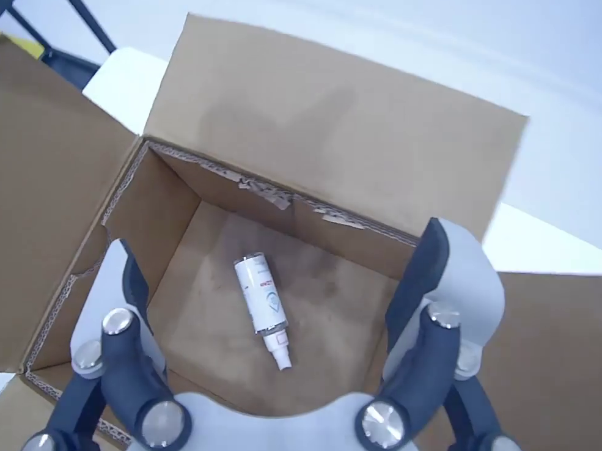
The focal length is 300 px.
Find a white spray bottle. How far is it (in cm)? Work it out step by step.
Pixel: (263, 302)
Edge pixels: (248, 255), (284, 368)
Apparent span = √((284 - 248)² + (368 - 255)²) = 119 px
Actual span ≈ 13.5 cm
Distance = focal length · actual span / apparent span = 300 · 13.5 / 119 = 34.0 cm
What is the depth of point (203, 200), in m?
0.41
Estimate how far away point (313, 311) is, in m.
0.36
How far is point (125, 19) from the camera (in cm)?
141.1
